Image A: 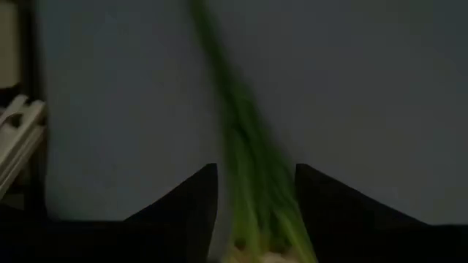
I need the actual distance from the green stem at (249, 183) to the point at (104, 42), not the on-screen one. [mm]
The straight-line distance between the green stem at (249, 183) and the point at (104, 42) is 124 millimeters.
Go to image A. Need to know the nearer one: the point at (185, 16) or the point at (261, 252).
Looking at the point at (185, 16) and the point at (261, 252), what sits nearer the lens is the point at (185, 16).
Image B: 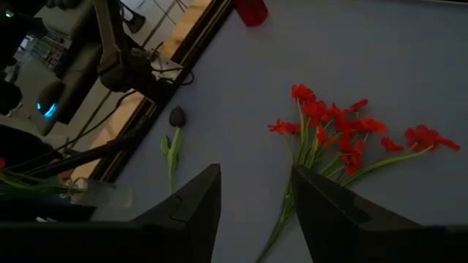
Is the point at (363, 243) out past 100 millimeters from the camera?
No
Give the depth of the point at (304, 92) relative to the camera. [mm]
The point at (304, 92) has a depth from the camera of 381 millimeters.
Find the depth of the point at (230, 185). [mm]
The distance between the lens and the point at (230, 185) is 420 millimeters.
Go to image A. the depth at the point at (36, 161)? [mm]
The range from the camera to the point at (36, 161) is 181 millimeters.
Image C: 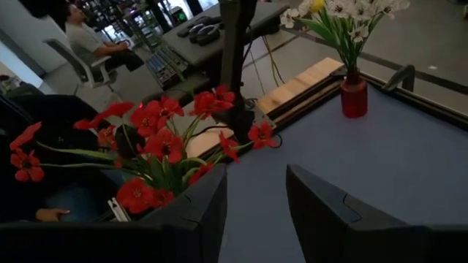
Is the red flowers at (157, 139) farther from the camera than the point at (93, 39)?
No
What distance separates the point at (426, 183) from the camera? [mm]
From the viewpoint of this photo, the point at (426, 183) is 435 millimeters away.
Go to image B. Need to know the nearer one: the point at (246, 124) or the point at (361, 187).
From the camera's viewpoint, the closer of the point at (246, 124) and the point at (361, 187) is the point at (361, 187).
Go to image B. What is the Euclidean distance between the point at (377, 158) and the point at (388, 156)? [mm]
In the real scene, the point at (377, 158) and the point at (388, 156) are separated by 13 millimeters, point to point.
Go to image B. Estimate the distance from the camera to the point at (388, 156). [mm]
In camera coordinates, the point at (388, 156) has a depth of 314 millimeters.
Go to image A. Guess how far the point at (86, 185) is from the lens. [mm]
The depth at the point at (86, 185) is 184 millimeters.
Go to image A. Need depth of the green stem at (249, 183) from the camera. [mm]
The green stem at (249, 183) appears at a camera distance of 156 millimeters.
